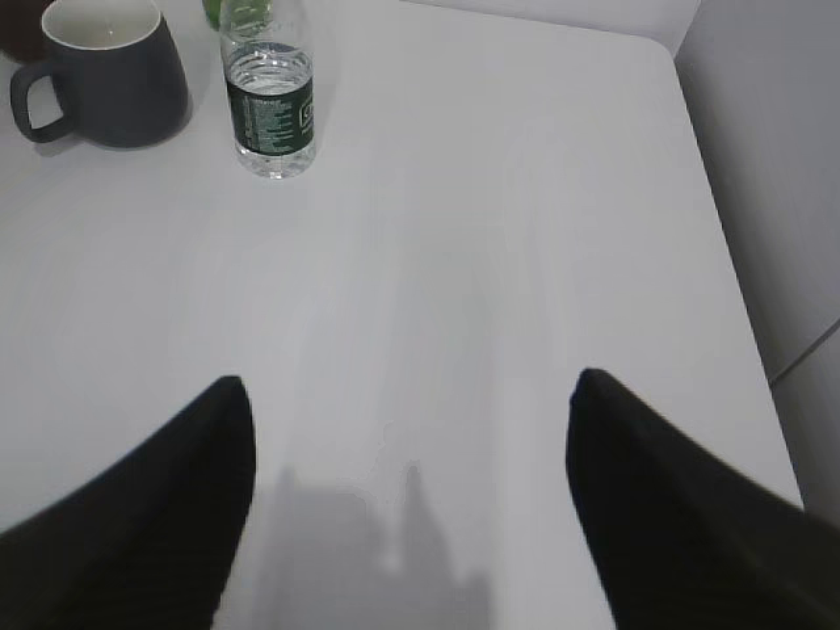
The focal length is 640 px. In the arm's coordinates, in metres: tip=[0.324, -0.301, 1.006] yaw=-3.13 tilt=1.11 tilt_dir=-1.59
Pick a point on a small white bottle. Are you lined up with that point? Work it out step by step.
Small white bottle: pixel (267, 42)
Going straight down, the gripper lands: below the picture
Gap right in the picture ≈ -0.078 m
Gap up in the picture ≈ 0.315 m
Picture right, in the arm's axes = (cos(yaw), sin(yaw)) = (cos(-3.13), sin(-3.13)) = (-1.000, -0.012)
Picture up, in the arm's axes = (-sin(yaw), cos(yaw)) = (0.012, -1.000)
Move = gap right × picture right + gap up × picture up = -0.078 × (-1.000, -0.012) + 0.315 × (0.012, -1.000) = (0.082, -0.314) m
New position = tip + move = (0.324, -0.301) + (0.082, -0.314) = (0.406, -0.615) m
Length of the move = √(0.082² + (-0.314)²) = 0.325 m
Lined up (within 0.02 m)? 0.325 ≥ 0.02, so no
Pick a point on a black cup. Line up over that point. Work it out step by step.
Black cup: pixel (114, 68)
Going straight down, the gripper lands: below the picture
Gap right in the picture ≈ -0.177 m
Gap up in the picture ≈ 0.321 m
Picture right, in the arm's axes = (cos(yaw), sin(yaw)) = (cos(-3.13), sin(-3.13)) = (-1.000, -0.012)
Picture up, in the arm's axes = (-sin(yaw), cos(yaw)) = (0.012, -1.000)
Move = gap right × picture right + gap up × picture up = -0.177 × (-1.000, -0.012) + 0.321 × (0.012, -1.000) = (0.181, -0.319) m
New position = tip + move = (0.324, -0.301) + (0.181, -0.319) = (0.505, -0.620) m
Length of the move = √(0.181² + (-0.319)²) = 0.367 m
Lined up before moving (within 0.02 m)? 0.367 ≥ 0.02, so no
